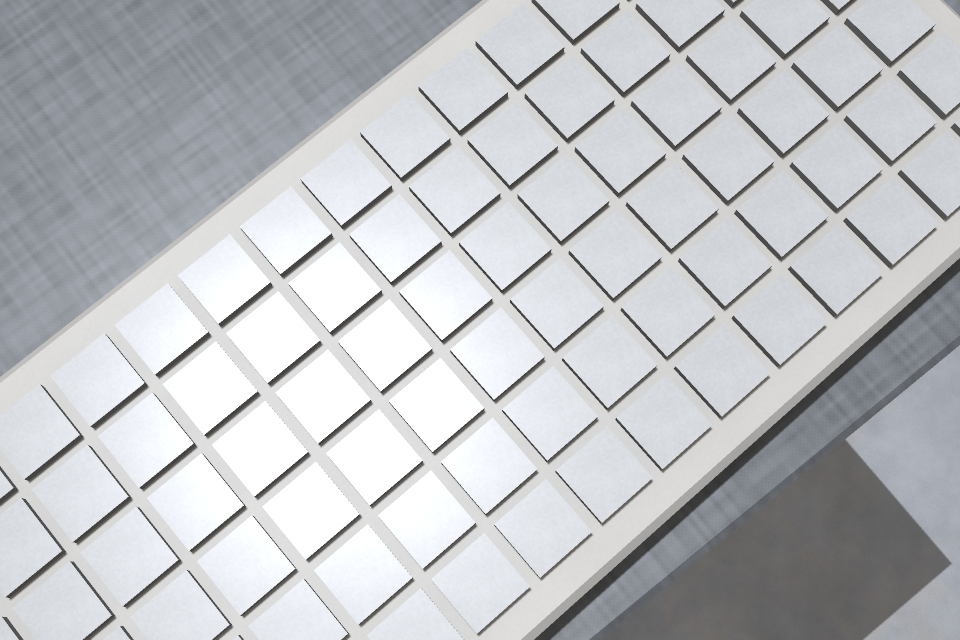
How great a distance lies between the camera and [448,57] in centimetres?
32.0

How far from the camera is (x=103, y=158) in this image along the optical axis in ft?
1.076

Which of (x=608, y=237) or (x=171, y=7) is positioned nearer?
(x=608, y=237)

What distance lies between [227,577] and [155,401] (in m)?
0.045

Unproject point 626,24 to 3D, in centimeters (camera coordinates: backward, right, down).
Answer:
(-31.9, 3.7, -7.5)

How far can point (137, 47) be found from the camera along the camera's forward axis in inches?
13.22

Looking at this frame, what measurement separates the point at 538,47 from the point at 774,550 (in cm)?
67.1

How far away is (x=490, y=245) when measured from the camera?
305mm

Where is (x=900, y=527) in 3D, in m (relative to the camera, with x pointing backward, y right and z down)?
(-0.916, 0.308, 0.152)

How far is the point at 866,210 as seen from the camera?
0.307m

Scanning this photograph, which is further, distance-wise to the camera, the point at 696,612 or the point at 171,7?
the point at 696,612

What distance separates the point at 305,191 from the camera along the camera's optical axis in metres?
0.311

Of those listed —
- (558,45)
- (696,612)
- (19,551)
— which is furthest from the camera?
(696,612)

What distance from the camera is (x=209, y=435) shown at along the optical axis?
29.6 centimetres

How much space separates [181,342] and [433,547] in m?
0.077

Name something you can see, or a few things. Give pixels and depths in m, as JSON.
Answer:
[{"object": "keyboard", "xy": [483, 324], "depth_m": 0.300}]

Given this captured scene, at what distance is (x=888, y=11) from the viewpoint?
1.049 feet

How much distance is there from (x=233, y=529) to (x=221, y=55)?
12.8 cm
